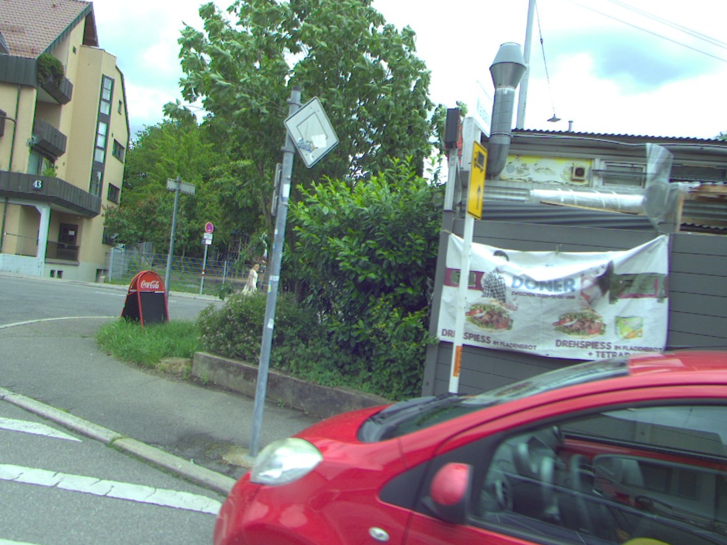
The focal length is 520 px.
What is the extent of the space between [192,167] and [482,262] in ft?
107

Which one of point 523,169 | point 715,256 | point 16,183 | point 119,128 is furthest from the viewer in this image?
point 119,128

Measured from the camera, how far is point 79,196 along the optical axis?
1077 inches

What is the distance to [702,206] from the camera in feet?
21.2

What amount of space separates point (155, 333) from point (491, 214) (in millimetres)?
5113

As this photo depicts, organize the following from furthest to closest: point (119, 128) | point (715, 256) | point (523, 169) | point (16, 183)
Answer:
point (119, 128) > point (16, 183) > point (523, 169) > point (715, 256)

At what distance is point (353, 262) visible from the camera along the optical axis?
5511mm

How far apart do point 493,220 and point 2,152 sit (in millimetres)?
27427

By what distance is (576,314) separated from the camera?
14.7ft

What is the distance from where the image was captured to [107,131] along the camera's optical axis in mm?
31006

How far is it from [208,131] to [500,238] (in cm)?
479

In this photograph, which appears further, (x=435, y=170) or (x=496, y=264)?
(x=435, y=170)

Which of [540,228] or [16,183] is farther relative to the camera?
[16,183]

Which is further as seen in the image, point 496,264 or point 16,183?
point 16,183

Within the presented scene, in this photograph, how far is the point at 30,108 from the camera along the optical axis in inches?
987

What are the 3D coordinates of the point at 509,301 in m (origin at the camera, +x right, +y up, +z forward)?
(1.28, -0.24, 4.65)

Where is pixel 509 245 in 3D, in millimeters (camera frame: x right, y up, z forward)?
(1331, 242, 4850)

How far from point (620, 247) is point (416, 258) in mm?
1939

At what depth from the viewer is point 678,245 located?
427cm

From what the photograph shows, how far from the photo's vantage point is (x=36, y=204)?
2493 cm

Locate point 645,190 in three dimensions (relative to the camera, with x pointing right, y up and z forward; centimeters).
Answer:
(346, 97, 664)

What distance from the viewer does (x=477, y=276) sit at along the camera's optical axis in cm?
481

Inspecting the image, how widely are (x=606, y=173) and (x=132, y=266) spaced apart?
2494cm
